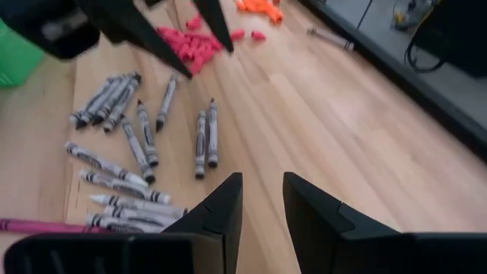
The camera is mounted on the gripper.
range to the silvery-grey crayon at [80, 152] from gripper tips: 7.6 in
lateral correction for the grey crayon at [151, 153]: left
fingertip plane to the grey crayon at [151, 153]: 4.4 in
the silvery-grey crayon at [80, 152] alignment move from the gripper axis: left by 6.2 in, down by 1.4 in
